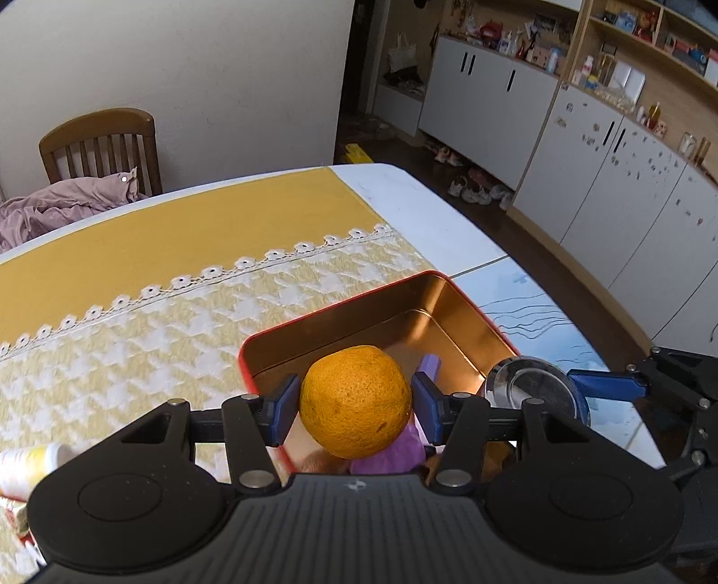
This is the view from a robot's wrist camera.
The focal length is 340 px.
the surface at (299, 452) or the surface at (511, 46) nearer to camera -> The surface at (299, 452)
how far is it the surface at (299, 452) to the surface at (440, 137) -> Around 8.2 ft
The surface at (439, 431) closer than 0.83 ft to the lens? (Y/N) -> Y
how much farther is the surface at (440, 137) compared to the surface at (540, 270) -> Around 1.9 ft
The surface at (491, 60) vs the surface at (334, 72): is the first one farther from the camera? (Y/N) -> Y
